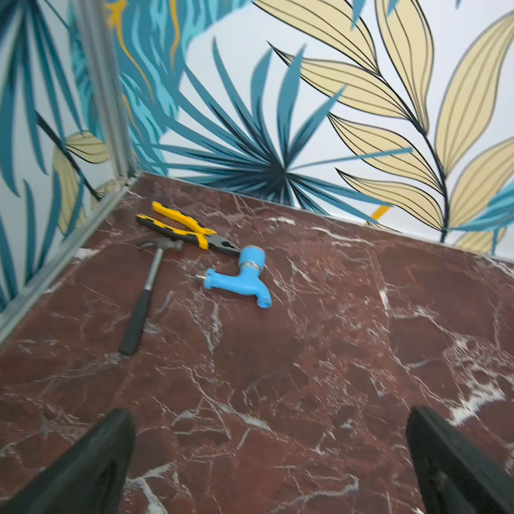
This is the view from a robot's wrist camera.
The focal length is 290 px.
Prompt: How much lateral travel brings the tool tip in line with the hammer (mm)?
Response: left: 159 mm

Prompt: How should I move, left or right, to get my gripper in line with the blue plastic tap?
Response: left

